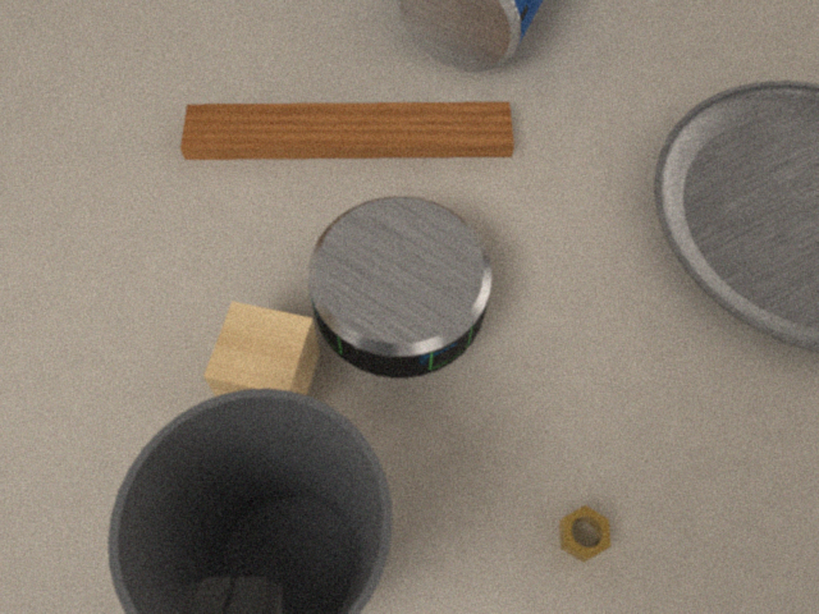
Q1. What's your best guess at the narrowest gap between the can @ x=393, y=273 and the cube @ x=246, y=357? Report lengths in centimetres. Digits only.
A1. 0.4

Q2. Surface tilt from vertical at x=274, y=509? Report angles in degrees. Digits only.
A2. 89

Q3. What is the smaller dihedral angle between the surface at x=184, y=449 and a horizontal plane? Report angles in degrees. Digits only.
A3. 82

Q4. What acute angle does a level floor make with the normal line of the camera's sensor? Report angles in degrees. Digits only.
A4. 63

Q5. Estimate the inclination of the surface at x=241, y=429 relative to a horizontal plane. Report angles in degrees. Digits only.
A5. 82

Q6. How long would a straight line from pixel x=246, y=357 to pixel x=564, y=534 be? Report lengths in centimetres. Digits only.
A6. 15.4

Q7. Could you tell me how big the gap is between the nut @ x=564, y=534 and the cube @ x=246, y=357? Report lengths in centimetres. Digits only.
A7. 12.5

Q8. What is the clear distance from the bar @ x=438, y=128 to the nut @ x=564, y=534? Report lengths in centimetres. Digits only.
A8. 19.4

